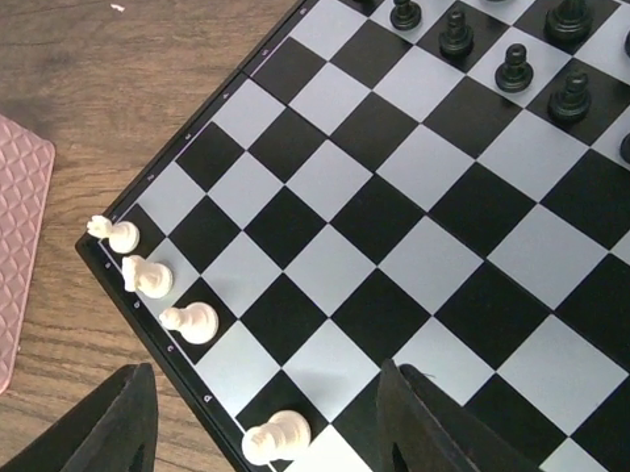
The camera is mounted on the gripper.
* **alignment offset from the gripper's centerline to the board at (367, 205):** right: 48 millimetres, down: 28 millimetres
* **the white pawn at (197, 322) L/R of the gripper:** left
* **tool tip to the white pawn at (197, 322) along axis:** 125 millimetres
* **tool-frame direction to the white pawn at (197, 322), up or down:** down
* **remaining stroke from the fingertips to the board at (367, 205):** 148 millimetres
